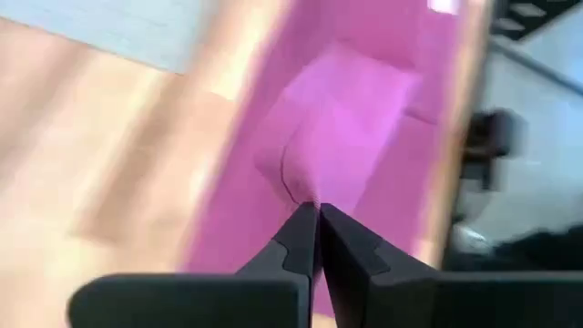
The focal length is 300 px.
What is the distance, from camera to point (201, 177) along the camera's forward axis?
0.876 feet

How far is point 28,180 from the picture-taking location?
23.6 cm

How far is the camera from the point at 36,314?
21.9 centimetres

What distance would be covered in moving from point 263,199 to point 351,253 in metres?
0.211

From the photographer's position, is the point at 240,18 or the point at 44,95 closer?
the point at 44,95

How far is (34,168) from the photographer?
9.38 inches

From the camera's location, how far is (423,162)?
324 mm

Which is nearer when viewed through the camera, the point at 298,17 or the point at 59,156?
the point at 59,156

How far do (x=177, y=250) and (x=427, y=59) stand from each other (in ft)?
1.133

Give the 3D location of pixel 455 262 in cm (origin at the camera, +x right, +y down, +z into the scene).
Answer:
(16.9, 10.0, 30.6)

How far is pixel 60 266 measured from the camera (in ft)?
0.749

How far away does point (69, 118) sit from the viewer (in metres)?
0.252

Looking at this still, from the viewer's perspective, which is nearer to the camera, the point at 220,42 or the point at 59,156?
the point at 59,156

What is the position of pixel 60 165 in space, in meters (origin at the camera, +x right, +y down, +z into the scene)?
(-0.194, -0.001, 0.243)

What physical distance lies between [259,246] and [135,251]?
4.04 inches

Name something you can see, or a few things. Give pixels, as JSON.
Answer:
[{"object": "cloth", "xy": [314, 164]}]

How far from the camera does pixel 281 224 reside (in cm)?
27.3

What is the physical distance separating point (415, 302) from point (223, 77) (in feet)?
0.936
